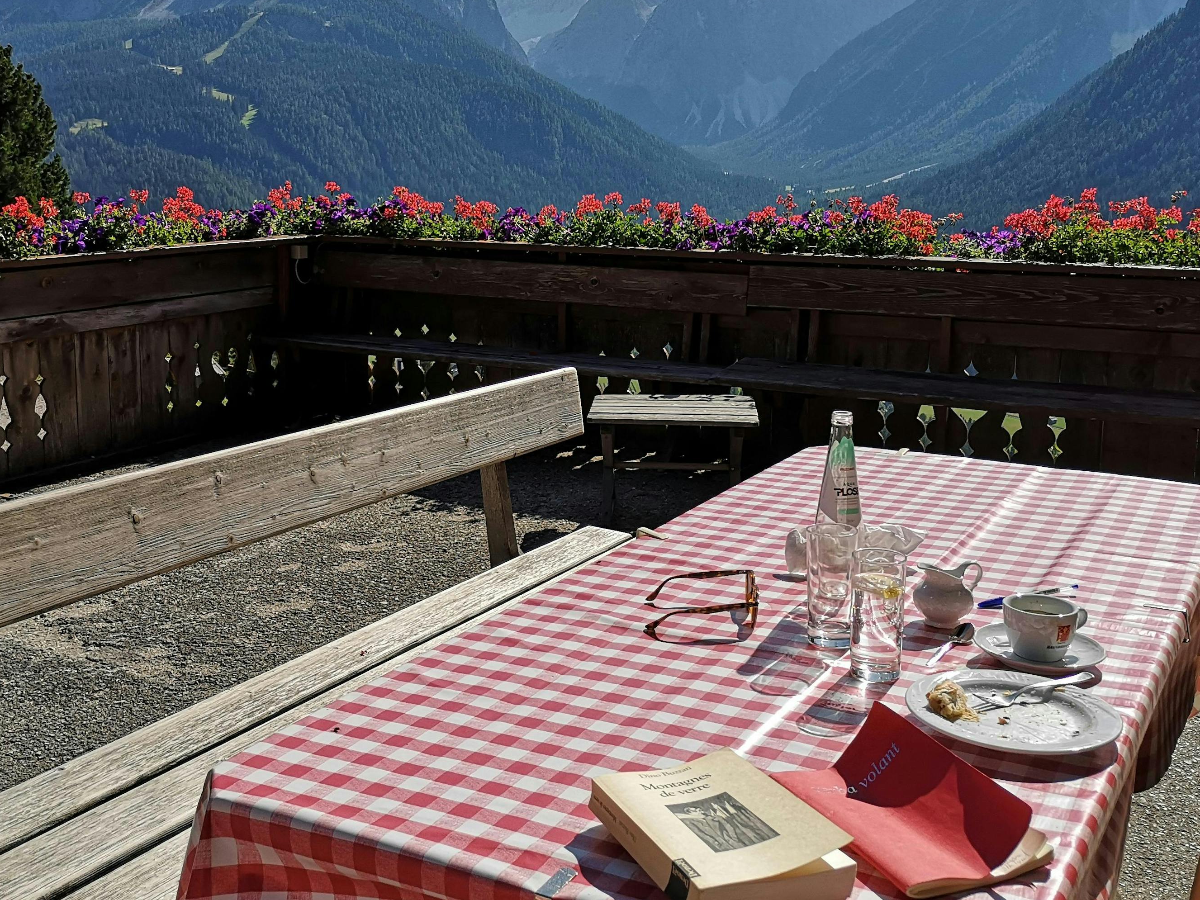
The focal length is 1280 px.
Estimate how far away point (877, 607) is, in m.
1.711
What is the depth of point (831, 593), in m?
1.842
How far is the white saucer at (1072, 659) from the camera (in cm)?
176.6
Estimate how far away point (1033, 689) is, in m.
1.623
